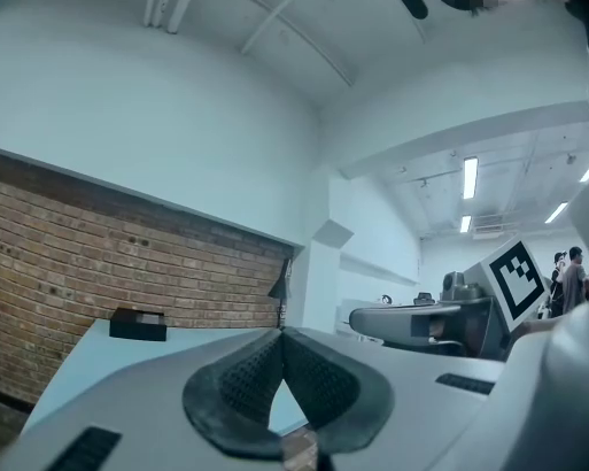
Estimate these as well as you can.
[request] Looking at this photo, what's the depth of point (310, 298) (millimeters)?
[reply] 1269
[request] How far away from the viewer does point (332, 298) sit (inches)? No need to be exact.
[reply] 57
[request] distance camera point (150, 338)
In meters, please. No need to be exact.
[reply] 0.54
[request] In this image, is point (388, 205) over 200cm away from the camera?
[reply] yes
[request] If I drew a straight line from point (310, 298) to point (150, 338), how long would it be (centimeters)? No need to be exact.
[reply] 104
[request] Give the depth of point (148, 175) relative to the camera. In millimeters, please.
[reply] 677
